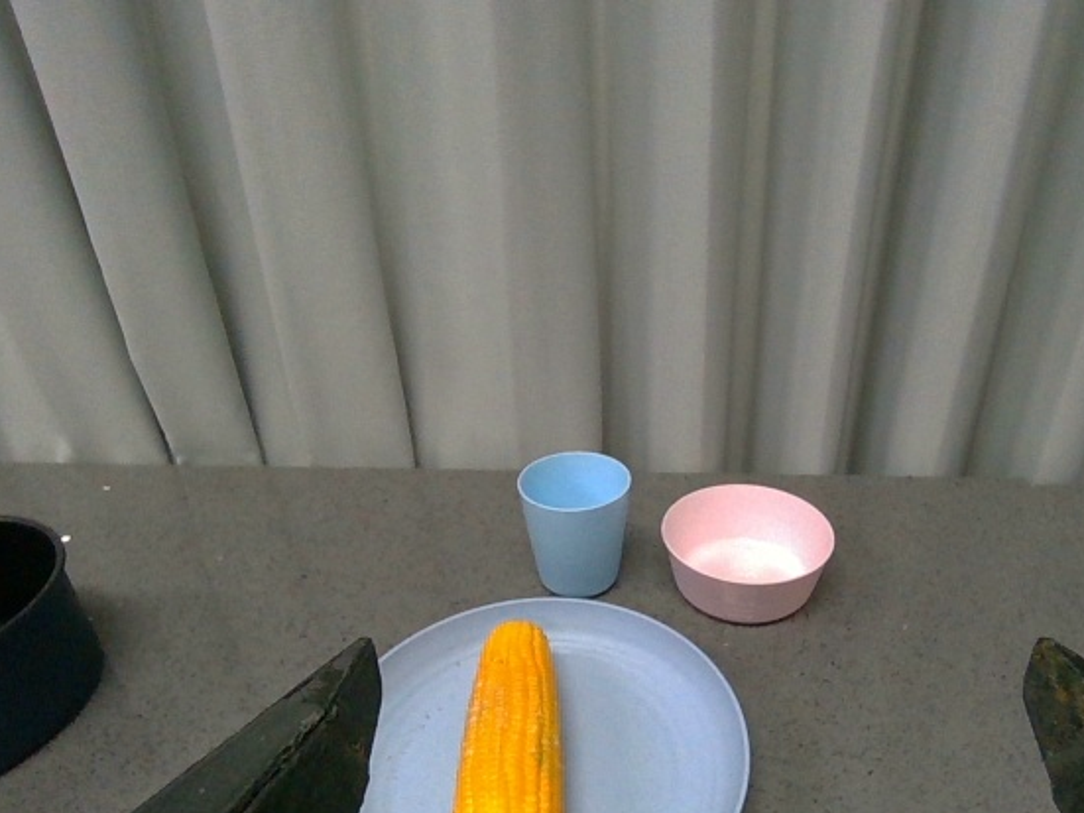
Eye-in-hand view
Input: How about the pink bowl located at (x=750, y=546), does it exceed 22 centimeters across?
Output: Nope.
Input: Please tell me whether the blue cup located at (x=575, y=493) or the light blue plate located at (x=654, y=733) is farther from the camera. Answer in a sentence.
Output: As for the blue cup located at (x=575, y=493) and the light blue plate located at (x=654, y=733), the farther away is the blue cup.
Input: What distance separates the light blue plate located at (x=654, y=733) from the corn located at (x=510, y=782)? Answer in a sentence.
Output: A straight line from the light blue plate located at (x=654, y=733) to the corn located at (x=510, y=782) would be 10.7 centimeters long.
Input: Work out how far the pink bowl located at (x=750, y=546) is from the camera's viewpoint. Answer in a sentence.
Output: The depth at the pink bowl located at (x=750, y=546) is 59.5 centimeters.
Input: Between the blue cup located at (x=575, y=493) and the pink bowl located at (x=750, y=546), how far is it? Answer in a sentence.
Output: The vector from the pink bowl located at (x=750, y=546) to the blue cup located at (x=575, y=493) has a length of 13.9 centimeters.
